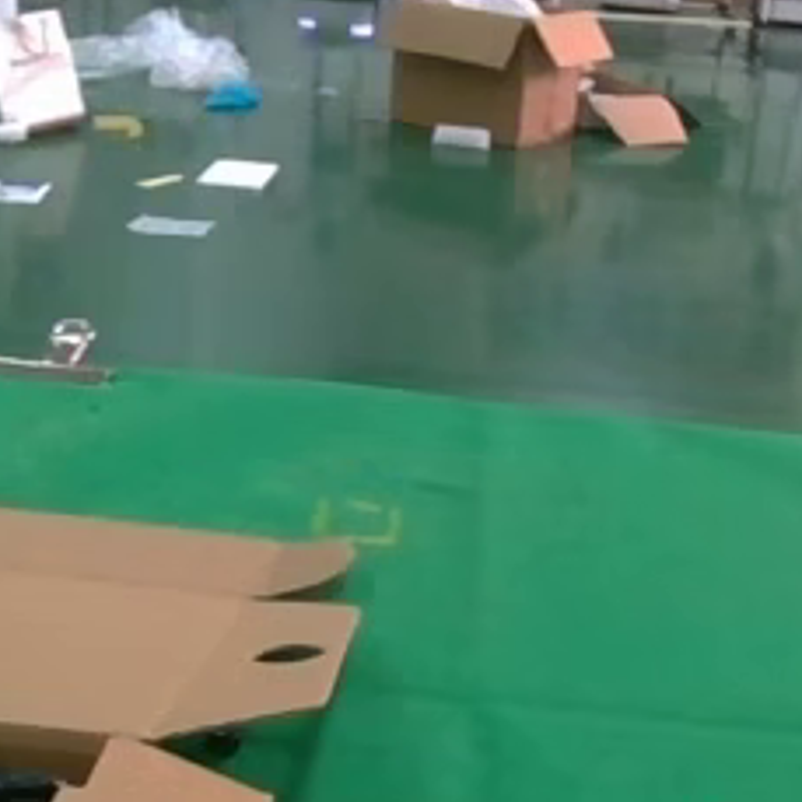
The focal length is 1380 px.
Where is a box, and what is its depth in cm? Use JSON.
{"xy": [499, 71], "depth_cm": 406.9}
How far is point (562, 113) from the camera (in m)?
4.28
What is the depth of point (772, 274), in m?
3.39
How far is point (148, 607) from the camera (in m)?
0.52
